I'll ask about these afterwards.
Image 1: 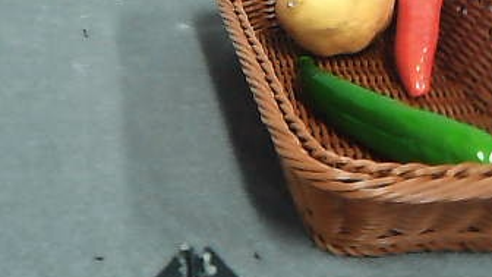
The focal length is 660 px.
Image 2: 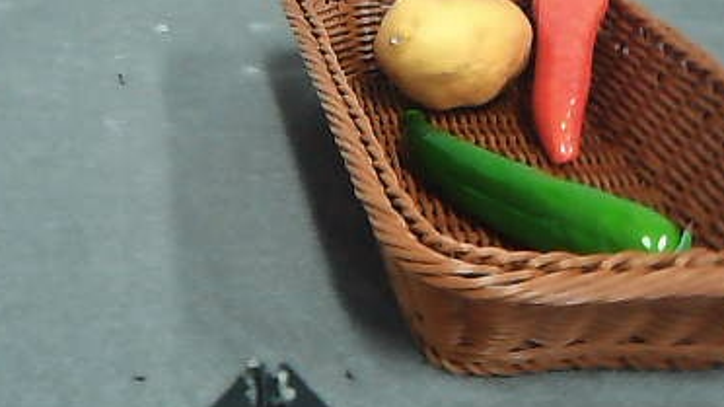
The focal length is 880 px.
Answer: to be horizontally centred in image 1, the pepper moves left.
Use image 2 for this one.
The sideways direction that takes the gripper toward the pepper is right.
